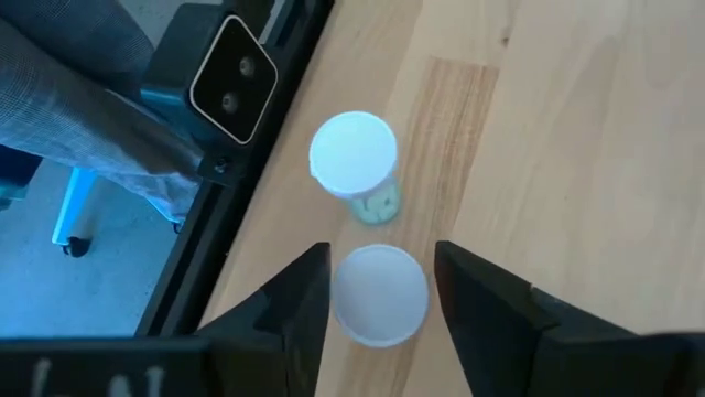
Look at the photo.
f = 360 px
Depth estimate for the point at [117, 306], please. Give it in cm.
94.3 centimeters

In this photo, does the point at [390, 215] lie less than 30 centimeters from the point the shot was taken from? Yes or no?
yes

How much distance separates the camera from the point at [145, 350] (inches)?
1.3 inches

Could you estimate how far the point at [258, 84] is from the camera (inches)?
6.1 inches

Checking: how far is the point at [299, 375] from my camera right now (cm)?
6.8 centimeters

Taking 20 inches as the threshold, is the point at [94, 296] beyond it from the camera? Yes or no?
yes

